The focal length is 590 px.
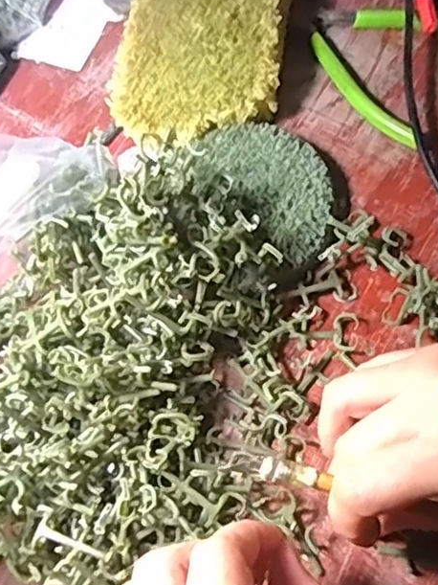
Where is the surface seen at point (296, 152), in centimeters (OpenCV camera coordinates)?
(4.4, -7.8, 33.9)

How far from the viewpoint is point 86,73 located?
16.80 inches

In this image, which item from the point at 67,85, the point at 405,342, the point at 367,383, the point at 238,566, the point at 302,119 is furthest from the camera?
the point at 67,85

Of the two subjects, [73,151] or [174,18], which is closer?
[73,151]

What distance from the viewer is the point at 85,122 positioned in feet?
1.34

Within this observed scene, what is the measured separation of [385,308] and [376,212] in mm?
61

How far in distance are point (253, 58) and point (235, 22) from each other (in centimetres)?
2.5

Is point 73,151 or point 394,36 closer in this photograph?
point 73,151

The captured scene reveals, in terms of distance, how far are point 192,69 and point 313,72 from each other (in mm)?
82

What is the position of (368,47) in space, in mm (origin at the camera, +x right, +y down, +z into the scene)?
(97, -156, 388)

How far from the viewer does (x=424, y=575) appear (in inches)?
10.09

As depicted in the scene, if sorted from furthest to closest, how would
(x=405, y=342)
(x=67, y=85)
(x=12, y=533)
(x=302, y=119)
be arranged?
(x=67, y=85)
(x=302, y=119)
(x=405, y=342)
(x=12, y=533)

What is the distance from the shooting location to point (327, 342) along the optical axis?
1.014ft

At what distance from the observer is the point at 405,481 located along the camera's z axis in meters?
0.20

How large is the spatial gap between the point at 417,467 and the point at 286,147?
0.662ft

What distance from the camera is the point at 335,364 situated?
0.997 ft

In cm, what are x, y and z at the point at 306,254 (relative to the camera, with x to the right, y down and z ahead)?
(4.8, -2.0, 32.0)

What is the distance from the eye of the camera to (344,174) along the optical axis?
35.2 centimetres

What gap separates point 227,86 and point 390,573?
0.898 ft

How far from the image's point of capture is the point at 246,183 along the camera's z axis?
1.099 ft

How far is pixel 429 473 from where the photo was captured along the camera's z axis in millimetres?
200

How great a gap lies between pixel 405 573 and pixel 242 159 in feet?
0.76

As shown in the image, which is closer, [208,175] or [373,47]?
[208,175]
